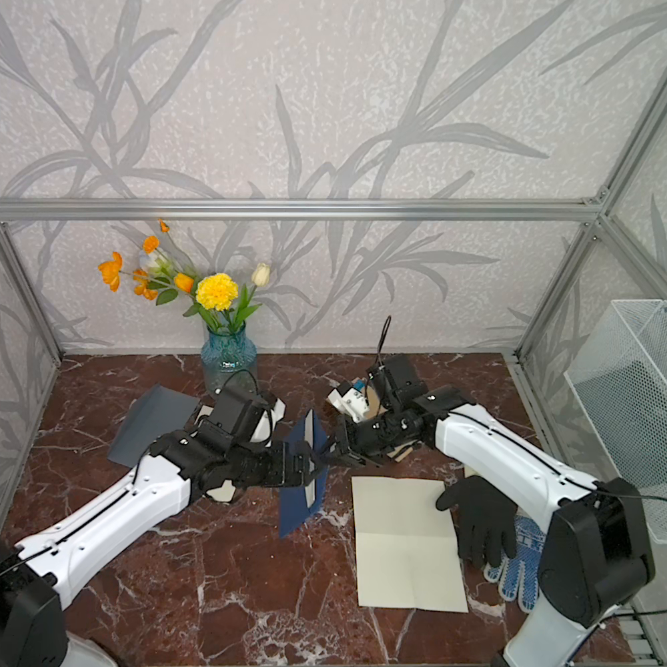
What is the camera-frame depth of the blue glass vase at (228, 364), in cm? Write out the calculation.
Physical size ≈ 12.0 cm
Opposite edges: (201, 364), (256, 364)
Size in pixels = 256 - 201 = 55 px
Focal length ≈ 490 px
Distance = focal length · physical size / size in pixels = 490 · 12.0 / 55 = 106.9 cm
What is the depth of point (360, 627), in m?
0.824
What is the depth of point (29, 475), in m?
1.012
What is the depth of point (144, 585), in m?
0.871
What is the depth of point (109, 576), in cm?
88.3
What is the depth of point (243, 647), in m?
0.805
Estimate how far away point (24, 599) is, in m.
0.410
